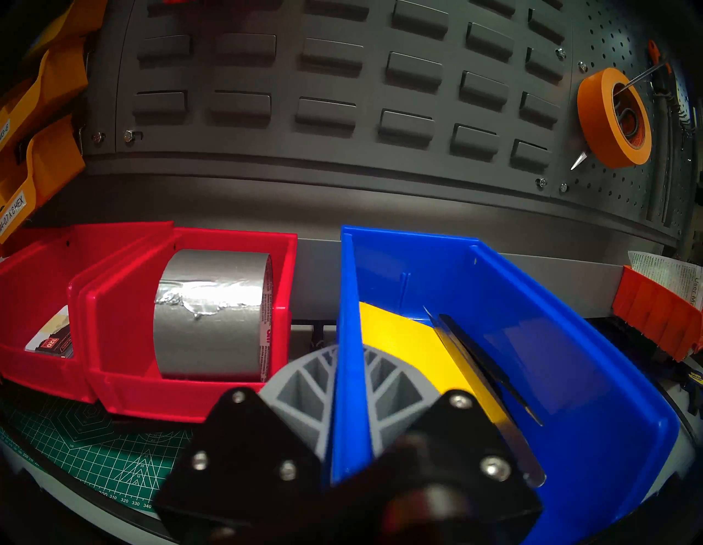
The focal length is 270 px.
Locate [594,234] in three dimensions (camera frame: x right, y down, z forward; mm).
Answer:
(350, -56, 332)

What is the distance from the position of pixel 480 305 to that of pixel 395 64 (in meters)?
0.22

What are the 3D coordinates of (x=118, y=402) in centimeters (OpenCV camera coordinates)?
(-12.1, 6.6, 11.5)

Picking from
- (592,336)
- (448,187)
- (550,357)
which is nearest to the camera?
(592,336)

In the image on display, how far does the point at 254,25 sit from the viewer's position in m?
0.18

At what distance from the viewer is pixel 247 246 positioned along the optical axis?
0.22 meters

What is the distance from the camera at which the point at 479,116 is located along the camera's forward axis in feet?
0.79

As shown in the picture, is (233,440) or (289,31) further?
(289,31)

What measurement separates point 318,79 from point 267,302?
195mm

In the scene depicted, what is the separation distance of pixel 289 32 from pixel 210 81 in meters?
0.08

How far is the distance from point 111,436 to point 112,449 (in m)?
0.01

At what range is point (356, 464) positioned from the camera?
60mm

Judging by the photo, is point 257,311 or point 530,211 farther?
point 530,211

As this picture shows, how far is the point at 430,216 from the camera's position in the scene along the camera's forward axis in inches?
13.02

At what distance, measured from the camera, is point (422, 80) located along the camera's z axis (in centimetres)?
22.2

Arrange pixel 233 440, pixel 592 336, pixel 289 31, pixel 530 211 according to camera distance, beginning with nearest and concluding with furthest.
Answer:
1. pixel 233 440
2. pixel 592 336
3. pixel 289 31
4. pixel 530 211

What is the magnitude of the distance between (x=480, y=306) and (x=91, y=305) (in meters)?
0.26

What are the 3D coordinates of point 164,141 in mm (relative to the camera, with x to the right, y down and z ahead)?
(-165, -117, 209)

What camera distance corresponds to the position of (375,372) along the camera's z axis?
0.10 metres

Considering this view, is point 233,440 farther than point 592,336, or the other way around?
point 592,336

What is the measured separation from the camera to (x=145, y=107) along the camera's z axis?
0.19 metres

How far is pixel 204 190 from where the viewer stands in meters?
0.29

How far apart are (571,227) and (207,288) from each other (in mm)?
426
